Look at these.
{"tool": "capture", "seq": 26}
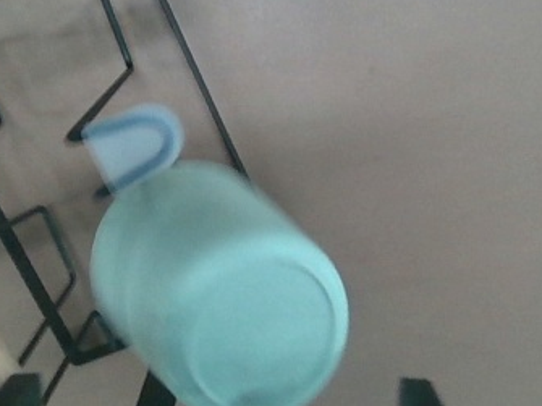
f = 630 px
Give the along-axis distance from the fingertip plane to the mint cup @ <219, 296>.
15 millimetres
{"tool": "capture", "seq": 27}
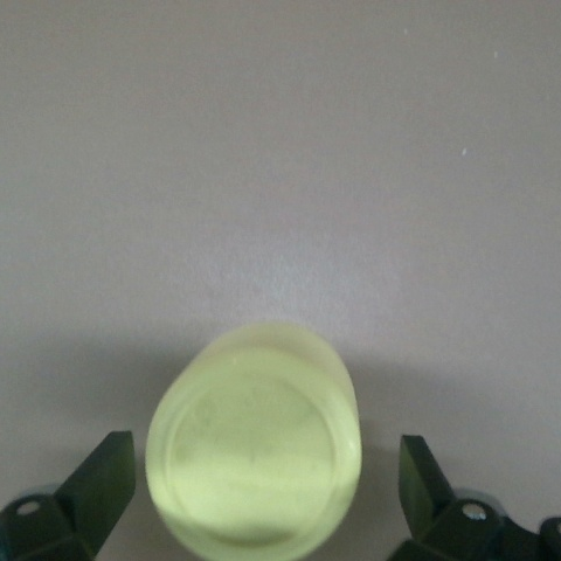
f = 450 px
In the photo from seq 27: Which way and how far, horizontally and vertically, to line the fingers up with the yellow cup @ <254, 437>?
2 millimetres left, 26 millimetres up
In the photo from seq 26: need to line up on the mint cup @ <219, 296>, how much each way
3 millimetres left, 21 millimetres up
